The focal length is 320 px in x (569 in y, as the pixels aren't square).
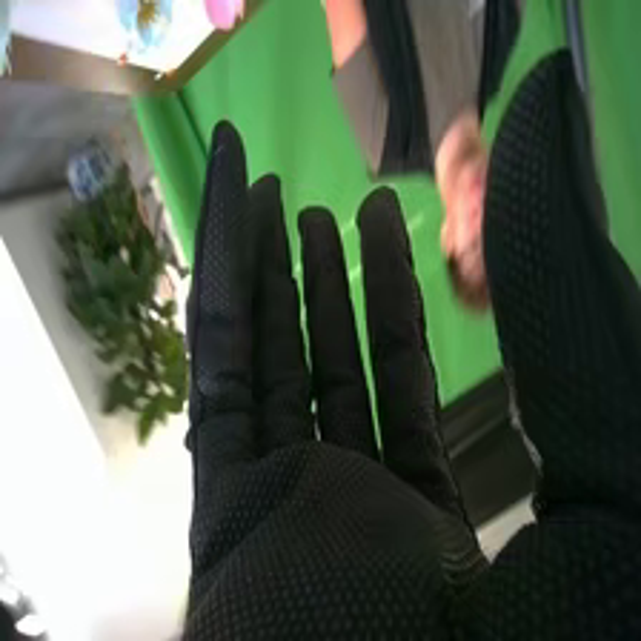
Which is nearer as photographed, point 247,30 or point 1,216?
point 247,30

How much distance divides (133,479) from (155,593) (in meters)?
0.625

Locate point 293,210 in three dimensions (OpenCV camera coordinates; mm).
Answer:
(-118, -236, 1258)

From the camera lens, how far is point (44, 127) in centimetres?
169.3

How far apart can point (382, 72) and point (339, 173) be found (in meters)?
0.457

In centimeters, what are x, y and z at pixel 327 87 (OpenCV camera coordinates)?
(1.5, -47.8, 118.5)

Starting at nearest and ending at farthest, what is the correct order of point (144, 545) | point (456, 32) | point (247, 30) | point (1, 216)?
point (456, 32) < point (247, 30) < point (1, 216) < point (144, 545)

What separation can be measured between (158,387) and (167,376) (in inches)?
3.49

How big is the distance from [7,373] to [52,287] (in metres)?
0.446

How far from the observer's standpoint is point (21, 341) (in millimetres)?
2287

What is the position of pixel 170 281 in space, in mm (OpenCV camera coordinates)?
(-1260, -169, 2648)

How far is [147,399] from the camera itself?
2591 millimetres

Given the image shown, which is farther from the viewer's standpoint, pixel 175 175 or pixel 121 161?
pixel 121 161

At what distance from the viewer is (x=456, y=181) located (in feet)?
2.672

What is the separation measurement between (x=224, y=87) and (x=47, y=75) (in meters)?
1.069

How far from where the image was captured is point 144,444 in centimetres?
262.3

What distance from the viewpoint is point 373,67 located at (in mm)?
782

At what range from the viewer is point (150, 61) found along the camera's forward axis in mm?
300

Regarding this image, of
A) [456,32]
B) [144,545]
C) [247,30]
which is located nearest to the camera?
[456,32]

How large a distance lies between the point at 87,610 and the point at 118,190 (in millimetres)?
1976

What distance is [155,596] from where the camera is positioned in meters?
2.783

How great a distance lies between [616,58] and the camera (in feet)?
3.993
